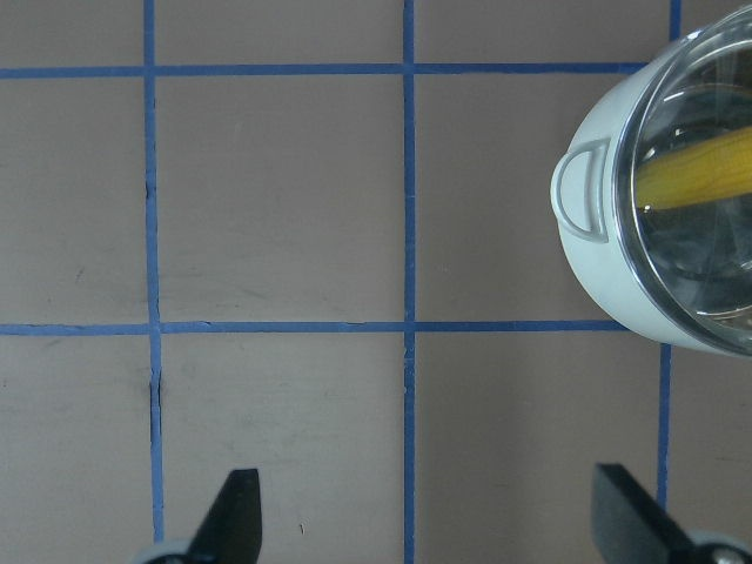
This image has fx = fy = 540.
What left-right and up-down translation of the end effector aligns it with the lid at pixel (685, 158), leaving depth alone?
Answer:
22.7 cm right / 12.7 cm up
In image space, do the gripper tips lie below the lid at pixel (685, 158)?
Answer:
yes
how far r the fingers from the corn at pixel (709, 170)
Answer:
approx. 37.9 cm
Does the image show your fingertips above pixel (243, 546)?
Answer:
yes
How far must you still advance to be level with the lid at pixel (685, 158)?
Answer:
approx. 27.7 cm
